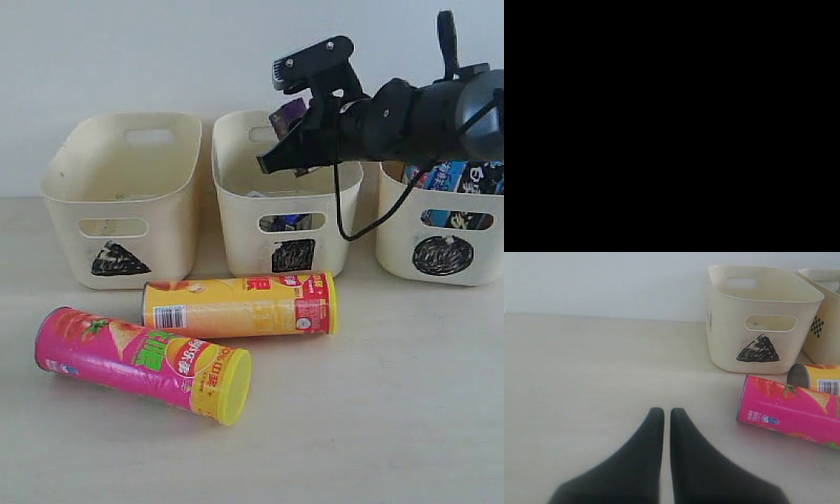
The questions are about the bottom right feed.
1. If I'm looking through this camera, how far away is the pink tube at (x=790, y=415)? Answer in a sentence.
The distance from the camera to the pink tube at (x=790, y=415) is 323 mm.
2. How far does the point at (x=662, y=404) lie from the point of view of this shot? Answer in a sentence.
Relative to the camera, the point at (x=662, y=404) sits at a depth of 402 mm.
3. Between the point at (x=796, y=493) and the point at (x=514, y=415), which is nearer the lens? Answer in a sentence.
Comparing how far the point at (x=514, y=415) and the point at (x=796, y=493) are from the camera, the nearer is the point at (x=796, y=493).
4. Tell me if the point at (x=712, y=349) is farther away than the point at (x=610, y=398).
yes
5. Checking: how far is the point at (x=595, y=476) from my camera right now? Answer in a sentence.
The z-distance from the camera to the point at (x=595, y=476) is 61 mm.
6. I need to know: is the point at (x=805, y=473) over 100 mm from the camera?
yes
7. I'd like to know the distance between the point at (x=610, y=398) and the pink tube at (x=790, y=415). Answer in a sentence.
A straight line from the point at (x=610, y=398) to the pink tube at (x=790, y=415) would be 258 mm long.
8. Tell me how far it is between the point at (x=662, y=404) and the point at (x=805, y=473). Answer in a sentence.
The point at (x=805, y=473) lies at a distance from the point at (x=662, y=404) of about 207 mm.
